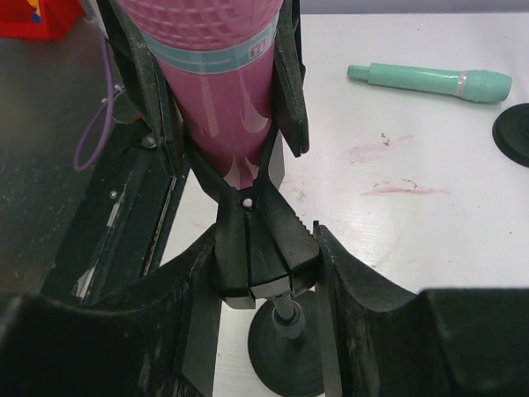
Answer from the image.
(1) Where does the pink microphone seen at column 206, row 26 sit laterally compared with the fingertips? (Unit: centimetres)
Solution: 1.1 to the left
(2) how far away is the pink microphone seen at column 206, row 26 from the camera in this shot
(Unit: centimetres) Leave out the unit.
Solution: 7.5
